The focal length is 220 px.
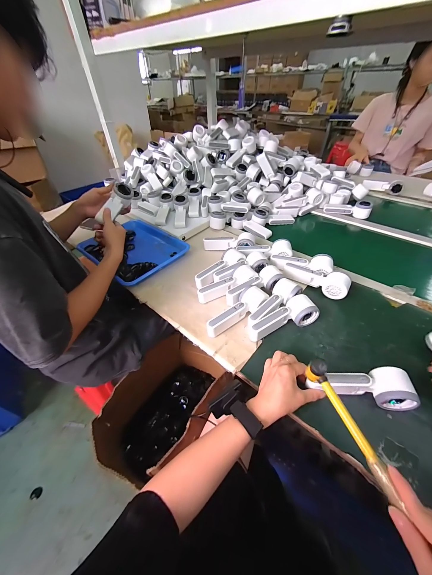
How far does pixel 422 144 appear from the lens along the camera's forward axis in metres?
1.321

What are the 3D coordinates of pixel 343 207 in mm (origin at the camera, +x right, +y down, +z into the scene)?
(518, -325, 878)

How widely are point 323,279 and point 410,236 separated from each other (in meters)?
0.465

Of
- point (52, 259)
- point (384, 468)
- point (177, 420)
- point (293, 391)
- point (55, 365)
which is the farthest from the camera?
point (177, 420)

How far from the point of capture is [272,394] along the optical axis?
0.355 meters

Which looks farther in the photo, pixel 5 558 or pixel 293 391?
pixel 5 558

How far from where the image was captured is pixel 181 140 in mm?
1013

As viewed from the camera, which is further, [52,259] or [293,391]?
[52,259]

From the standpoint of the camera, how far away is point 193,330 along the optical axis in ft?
1.643

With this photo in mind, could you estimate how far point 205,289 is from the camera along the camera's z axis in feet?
1.793

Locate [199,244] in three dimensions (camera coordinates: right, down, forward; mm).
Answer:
(-59, -151, 757)

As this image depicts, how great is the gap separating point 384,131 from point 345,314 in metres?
1.485

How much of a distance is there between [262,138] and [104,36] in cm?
68.7

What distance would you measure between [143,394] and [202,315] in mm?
543

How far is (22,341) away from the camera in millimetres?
355

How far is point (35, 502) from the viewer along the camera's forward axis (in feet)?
2.763

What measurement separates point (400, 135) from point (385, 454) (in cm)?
175.4

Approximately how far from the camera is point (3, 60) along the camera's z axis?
36.7 centimetres

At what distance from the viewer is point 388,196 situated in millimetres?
1031

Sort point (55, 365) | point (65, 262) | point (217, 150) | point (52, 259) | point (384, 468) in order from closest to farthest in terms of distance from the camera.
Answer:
point (384, 468) → point (52, 259) → point (65, 262) → point (55, 365) → point (217, 150)

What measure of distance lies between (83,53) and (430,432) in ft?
4.979

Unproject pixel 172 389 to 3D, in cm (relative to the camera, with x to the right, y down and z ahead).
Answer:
(-19.1, 44.7, 94.9)
